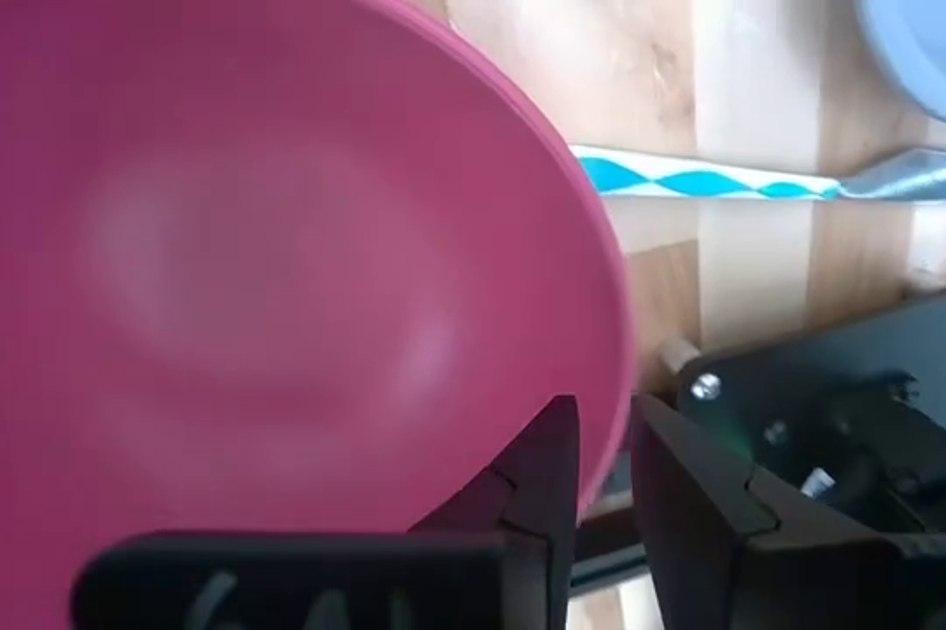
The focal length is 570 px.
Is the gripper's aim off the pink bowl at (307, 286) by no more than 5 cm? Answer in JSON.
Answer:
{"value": false}
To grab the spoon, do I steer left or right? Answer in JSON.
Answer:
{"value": "right"}
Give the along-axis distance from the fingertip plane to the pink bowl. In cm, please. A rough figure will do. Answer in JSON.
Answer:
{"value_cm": 6}
